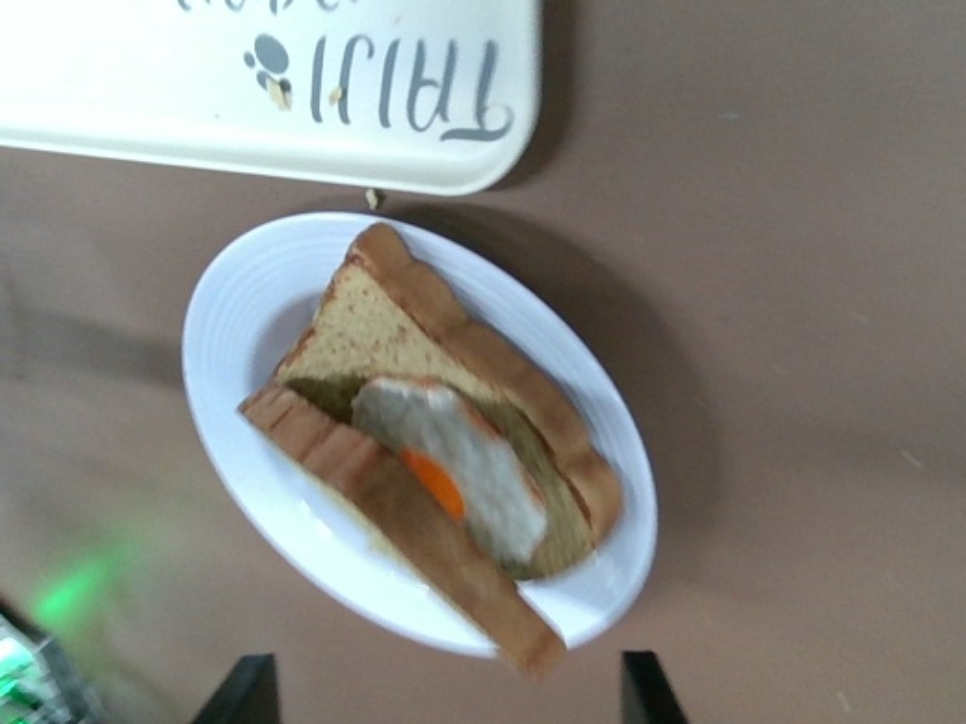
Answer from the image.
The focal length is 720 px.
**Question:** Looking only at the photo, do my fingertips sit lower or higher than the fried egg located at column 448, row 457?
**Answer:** Lower.

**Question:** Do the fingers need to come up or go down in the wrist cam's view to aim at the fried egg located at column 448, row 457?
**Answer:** Up.

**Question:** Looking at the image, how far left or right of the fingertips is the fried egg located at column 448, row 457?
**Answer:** 0.2 inches left.

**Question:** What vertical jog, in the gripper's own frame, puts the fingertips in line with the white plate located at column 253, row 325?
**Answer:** 3.1 inches up.

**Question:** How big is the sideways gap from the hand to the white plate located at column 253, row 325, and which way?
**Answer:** 3.5 inches left.

